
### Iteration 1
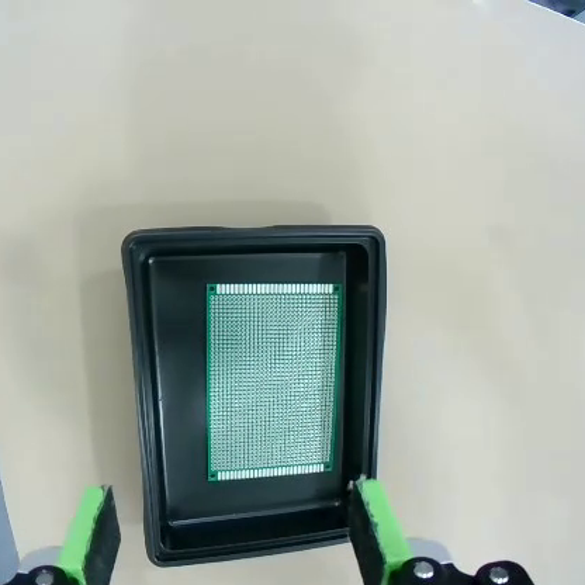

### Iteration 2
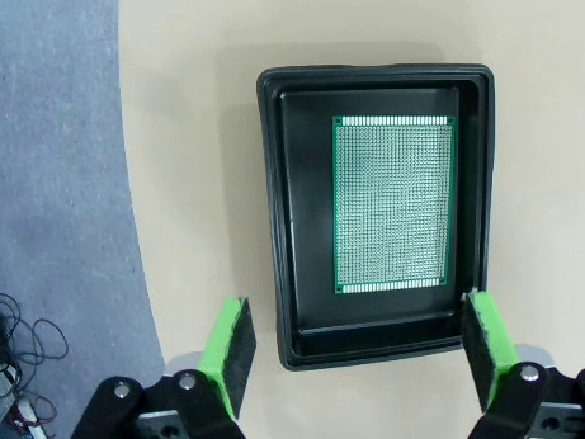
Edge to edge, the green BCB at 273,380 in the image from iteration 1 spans 8 cm.
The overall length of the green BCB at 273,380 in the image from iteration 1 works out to 12 cm.
